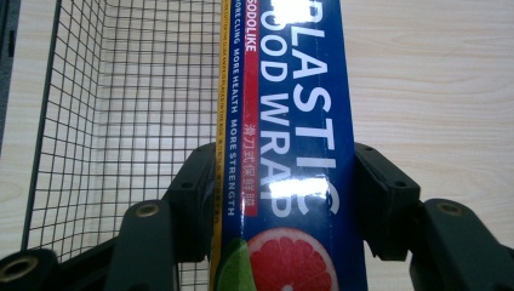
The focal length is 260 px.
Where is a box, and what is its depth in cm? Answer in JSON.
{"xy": [287, 243], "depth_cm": 7.9}
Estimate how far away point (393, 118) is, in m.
0.302
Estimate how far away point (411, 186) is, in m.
0.071
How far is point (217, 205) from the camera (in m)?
0.083
